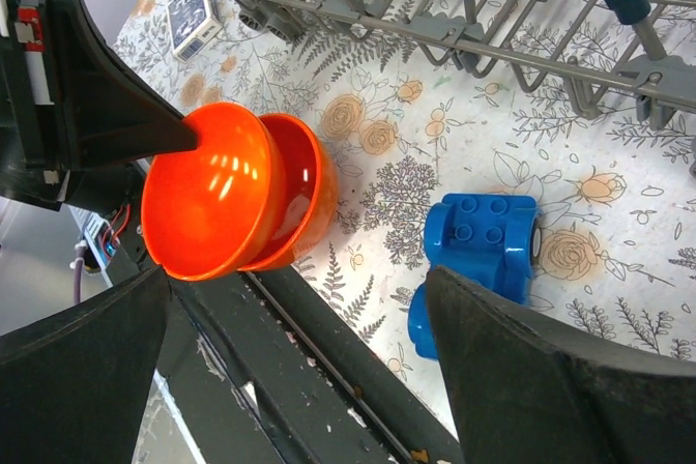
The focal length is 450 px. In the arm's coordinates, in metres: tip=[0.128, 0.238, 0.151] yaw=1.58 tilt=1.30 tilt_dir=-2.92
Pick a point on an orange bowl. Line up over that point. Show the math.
Orange bowl: pixel (212, 200)
Where the gripper would land: (454, 321)
Error right in the picture ≈ -0.137 m
Error up in the picture ≈ 0.089 m
Picture right, in the arm's axes = (cos(yaw), sin(yaw)) = (cos(1.58), sin(1.58)) = (-0.009, 1.000)
Picture up, in the arm's axes = (-sin(yaw), cos(yaw)) = (-1.000, -0.009)
Move = error right × picture right + error up × picture up = -0.137 × (-0.009, 1.000) + 0.089 × (-1.000, -0.009) = (-0.088, -0.138) m
Target = tip + move = (0.128, 0.238) + (-0.088, -0.138) = (0.040, 0.100) m
Distance to move = √((-0.088)² + (-0.138)²) = 0.164 m
Already lined up (within 0.02 m)? 0.164 ≥ 0.02, so no
